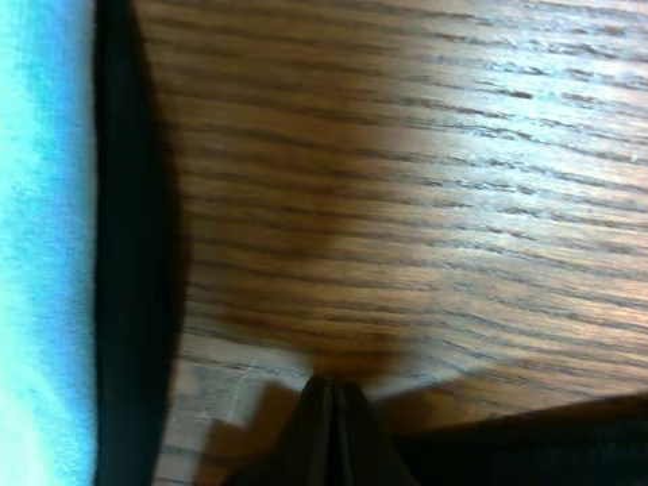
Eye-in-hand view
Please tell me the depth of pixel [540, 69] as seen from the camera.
76 millimetres
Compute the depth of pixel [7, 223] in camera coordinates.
72 millimetres
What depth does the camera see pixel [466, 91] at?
78 millimetres
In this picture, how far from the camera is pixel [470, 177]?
82 millimetres
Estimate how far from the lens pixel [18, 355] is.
85 millimetres
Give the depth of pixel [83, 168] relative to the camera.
73 millimetres
